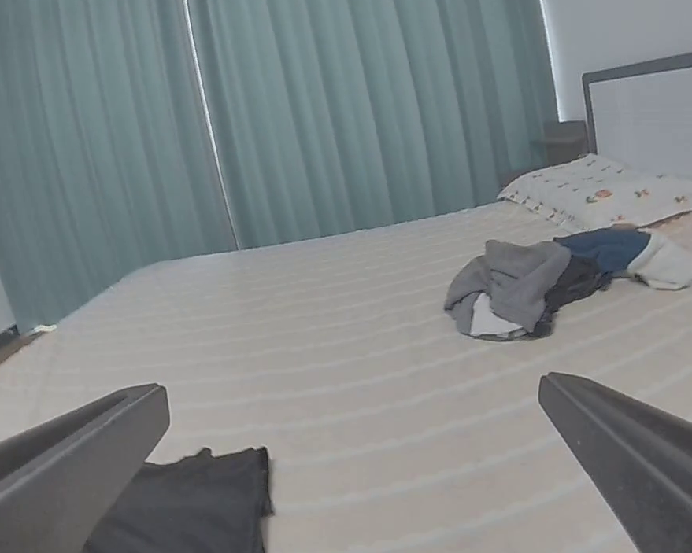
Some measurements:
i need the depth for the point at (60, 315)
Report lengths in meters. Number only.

2.212

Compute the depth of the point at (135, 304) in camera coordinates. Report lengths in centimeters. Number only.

124.4

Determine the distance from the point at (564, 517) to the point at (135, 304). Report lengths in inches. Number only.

49.2

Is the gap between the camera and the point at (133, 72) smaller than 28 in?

no

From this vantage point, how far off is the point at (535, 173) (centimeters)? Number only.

145.2

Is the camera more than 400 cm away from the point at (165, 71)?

no

